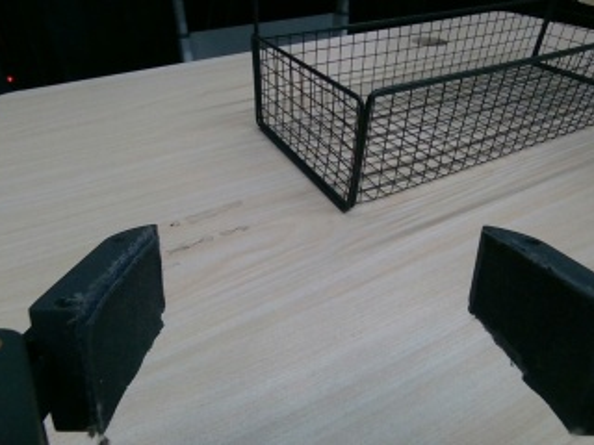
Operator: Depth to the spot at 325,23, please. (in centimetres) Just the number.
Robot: 151.2
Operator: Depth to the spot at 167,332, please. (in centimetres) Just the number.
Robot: 19.9
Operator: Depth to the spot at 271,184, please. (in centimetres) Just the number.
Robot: 29.8
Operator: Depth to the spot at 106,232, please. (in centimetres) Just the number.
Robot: 25.7
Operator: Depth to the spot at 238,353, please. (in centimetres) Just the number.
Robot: 19.1
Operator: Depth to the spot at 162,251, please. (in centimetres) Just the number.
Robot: 24.4
